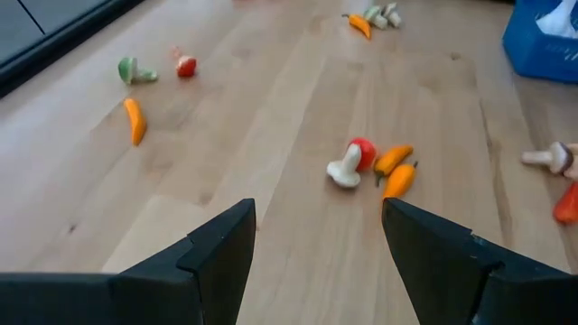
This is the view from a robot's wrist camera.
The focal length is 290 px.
the on-screen vertical direction for getting the orange toy pepper seen at (358,22) to the red pepper seen at (563,213) is down
The depth of the red pepper seen at (563,213) relative to the orange toy pepper seen at (358,22), from the camera's perspective: closer.
Which way the orange toy pepper seen at (358,22) moves to reach the red pepper seen at (563,213), left or right in the image: right.
